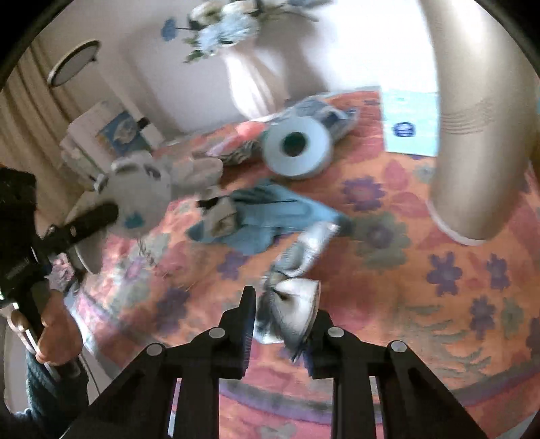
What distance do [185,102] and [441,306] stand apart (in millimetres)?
630

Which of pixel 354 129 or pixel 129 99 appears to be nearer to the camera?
pixel 354 129

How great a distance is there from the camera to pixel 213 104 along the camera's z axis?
0.433 metres

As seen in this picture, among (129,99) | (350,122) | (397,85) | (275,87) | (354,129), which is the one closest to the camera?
(397,85)

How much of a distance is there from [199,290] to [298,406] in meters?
0.118

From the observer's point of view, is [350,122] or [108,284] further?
[108,284]

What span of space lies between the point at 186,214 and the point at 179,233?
3.0cm

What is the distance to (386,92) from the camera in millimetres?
134

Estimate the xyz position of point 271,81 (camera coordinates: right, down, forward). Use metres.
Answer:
(-0.001, -0.269, 0.279)

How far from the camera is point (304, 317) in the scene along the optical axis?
8.2 centimetres

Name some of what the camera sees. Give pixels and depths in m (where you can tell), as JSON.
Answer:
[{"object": "flask", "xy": [479, 118]}, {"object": "toilet paper roll", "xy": [297, 145], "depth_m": 0.187}, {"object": "blue cloth", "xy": [267, 216], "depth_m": 0.175}]

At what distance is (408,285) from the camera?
103 mm

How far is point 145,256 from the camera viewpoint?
0.757ft

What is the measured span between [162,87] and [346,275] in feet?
2.019

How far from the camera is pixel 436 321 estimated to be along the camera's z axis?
0.274 ft

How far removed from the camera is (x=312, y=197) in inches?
6.99

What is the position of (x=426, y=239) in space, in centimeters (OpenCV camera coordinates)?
(10.4, 0.0, 11.2)

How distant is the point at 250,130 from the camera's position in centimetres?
26.3
